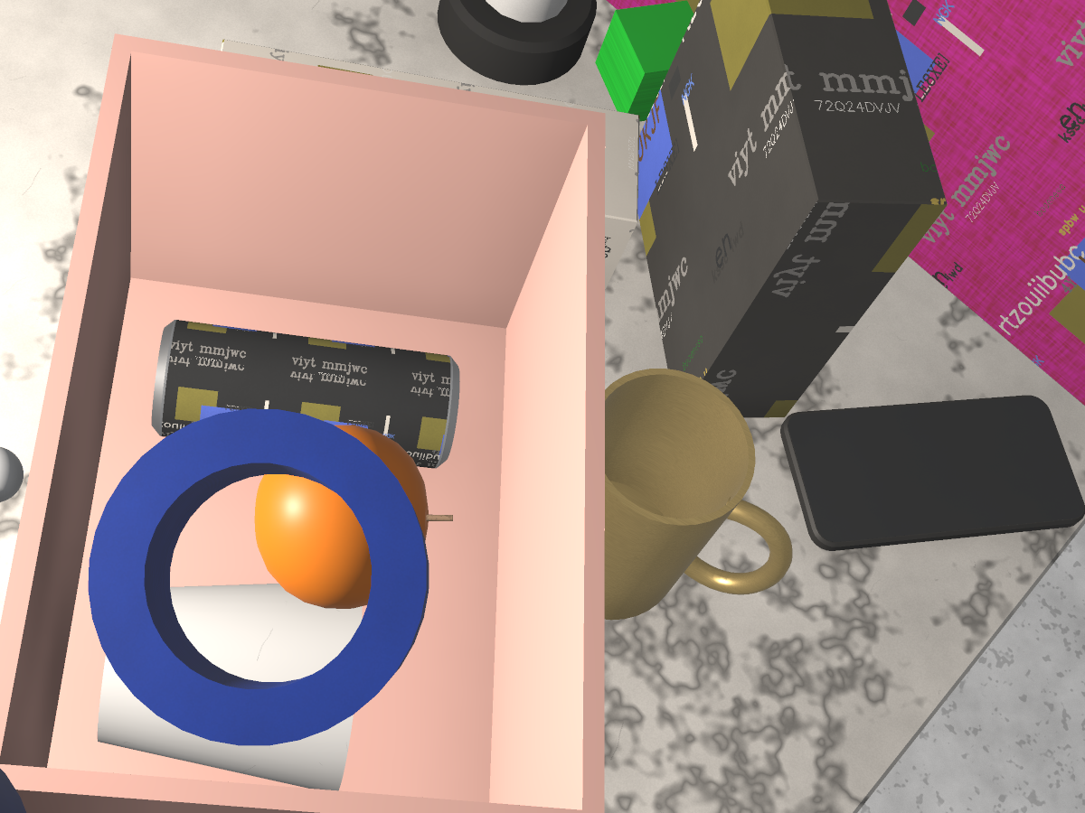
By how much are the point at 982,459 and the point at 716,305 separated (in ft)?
0.593

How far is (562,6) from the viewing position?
0.872 meters

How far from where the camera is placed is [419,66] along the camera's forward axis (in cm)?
87.8

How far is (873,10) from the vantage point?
0.702 m

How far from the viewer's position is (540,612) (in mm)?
635

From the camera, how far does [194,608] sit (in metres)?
0.626

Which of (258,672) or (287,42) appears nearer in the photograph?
(258,672)

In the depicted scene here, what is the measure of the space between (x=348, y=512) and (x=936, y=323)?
1.351 feet

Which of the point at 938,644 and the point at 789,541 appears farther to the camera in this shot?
the point at 938,644

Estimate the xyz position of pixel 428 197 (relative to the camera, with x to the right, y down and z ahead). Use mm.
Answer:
(-51, -93, 711)

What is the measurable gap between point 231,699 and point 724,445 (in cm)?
26.1

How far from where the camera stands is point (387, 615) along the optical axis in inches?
21.23

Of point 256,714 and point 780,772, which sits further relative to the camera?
point 780,772

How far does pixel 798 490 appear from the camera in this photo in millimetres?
799

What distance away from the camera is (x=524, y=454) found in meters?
0.712

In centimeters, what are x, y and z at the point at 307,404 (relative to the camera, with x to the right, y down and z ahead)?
(-10.4, -0.1, 70.9)

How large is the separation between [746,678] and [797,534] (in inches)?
3.27

